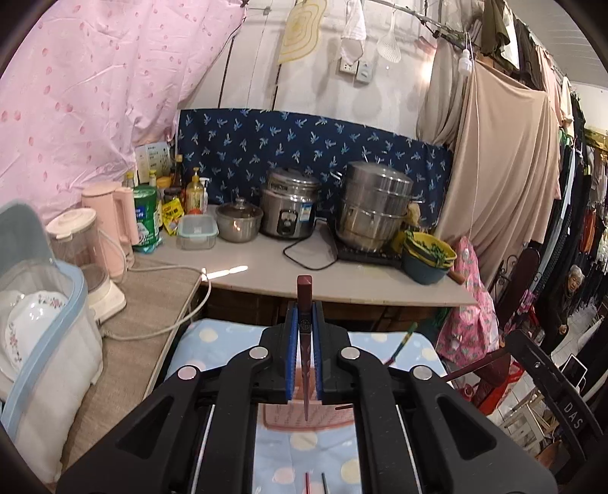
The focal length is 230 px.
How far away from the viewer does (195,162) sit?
3.461 feet

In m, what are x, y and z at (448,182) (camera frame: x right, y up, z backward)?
(0.782, 0.347, -1.064)

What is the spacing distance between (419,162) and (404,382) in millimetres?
1255

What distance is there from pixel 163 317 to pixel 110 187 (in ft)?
1.197

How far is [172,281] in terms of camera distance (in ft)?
1.826

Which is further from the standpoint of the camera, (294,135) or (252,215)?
(294,135)

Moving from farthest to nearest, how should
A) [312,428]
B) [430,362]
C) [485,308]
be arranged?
[485,308] > [430,362] > [312,428]

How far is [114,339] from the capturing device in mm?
339

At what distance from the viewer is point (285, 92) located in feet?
3.284

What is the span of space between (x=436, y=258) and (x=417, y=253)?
7.9 centimetres

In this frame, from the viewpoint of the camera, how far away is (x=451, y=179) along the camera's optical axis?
1.021 meters

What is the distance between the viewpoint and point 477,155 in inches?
35.62

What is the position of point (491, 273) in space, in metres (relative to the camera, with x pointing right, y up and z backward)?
(1.161, -0.172, -1.099)

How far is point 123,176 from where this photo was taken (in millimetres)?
659

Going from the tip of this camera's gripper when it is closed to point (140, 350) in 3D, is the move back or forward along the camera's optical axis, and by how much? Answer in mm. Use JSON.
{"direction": "forward", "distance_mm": 216}

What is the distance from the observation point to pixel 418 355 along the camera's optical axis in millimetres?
542

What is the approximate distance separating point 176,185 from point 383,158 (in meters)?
1.005

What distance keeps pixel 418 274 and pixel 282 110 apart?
3.271 feet

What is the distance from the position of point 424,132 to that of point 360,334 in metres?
1.138

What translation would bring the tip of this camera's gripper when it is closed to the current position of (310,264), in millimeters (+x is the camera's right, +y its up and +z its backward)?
(21, -31, -699)

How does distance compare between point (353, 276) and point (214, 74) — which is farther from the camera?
point (214, 74)

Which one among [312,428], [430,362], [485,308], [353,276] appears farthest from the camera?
[485,308]

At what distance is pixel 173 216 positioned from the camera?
33.36 inches

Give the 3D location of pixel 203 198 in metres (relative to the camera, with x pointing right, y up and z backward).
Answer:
(-0.456, 0.212, -0.970)

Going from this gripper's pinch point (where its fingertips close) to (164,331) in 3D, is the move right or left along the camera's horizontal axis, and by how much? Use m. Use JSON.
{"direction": "left", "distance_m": 0.294}

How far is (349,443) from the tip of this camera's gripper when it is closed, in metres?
0.394

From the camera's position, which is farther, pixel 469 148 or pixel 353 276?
pixel 469 148
